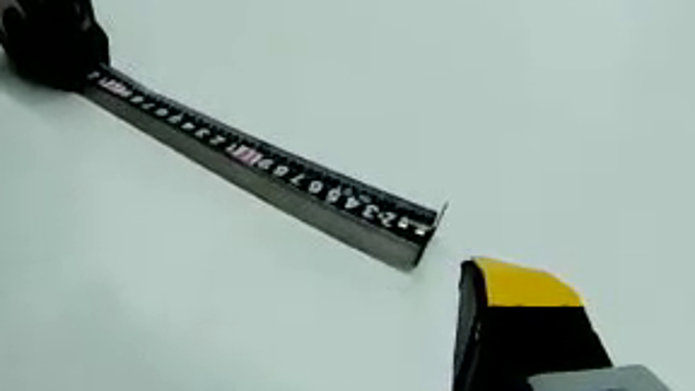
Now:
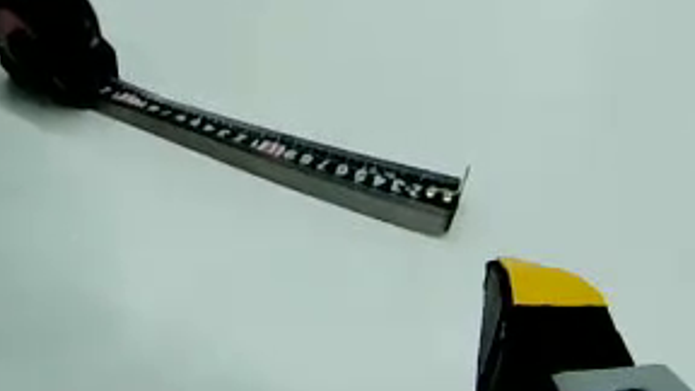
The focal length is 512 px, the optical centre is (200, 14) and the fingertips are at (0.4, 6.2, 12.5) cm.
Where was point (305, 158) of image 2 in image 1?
[280, 169]
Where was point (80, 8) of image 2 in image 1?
out of view
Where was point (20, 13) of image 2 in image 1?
out of view
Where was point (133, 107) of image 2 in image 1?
[118, 96]
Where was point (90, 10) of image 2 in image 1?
out of view
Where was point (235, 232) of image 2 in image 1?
[198, 238]
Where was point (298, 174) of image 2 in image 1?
[271, 186]
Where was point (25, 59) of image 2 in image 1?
[15, 36]
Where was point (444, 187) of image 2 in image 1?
[419, 220]
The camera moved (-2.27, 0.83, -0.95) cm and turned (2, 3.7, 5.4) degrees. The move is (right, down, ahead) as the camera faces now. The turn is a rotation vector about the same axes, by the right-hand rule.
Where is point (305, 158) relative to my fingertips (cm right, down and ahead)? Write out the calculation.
In image 1: (280, 169)
Lens distortion: small
Without the rotation = (280, 169) rotated by (-2, -3.7, -5.4) degrees = (262, 181)
Disparity in x = 262 − 305 = -43 px
Pixels from centre = 262 − 200 = 62 px
Depth = (focal length × move right − pixels from centre × move ahead) / disparity = (512 × (-2.27) − 62 × (-0.95)) / (-43) = (-1162.24 − (-58.9)) / (-43) = -1103.34 / (-43) = 25.7 cm
Right of the camera ≈ 5.5 cm
Down from the camera ≈ 7.5 cm
Offset = (right, down, depth) − fingertips = (5.5, 7.5, 25.7) − (0.4, 6.2, 12.5) = (5.1, 1.3, 13.2) cm
Between the fingers? no
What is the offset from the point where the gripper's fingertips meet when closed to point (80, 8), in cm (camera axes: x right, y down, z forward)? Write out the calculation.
In image 1: out of view, so can't triangulate
Estimated depth ≈ 31.1 cm
Right of the camera = (x − centre x) × depth / focal length = (80 − 200) × 31.1 / 512 = -7.3 cm
Down from the camera = (y − centre y) × depth / focal length = (8 − 14) × 31.1 / 512 = -0.4 cm
Offset = (right, down, depth) − fingertips = (-7.3, -0.4, 31.1) − (0.4, 6.2, 12.5) = (-7.7, -6.6, 18.6) cm
Between the fingers? no
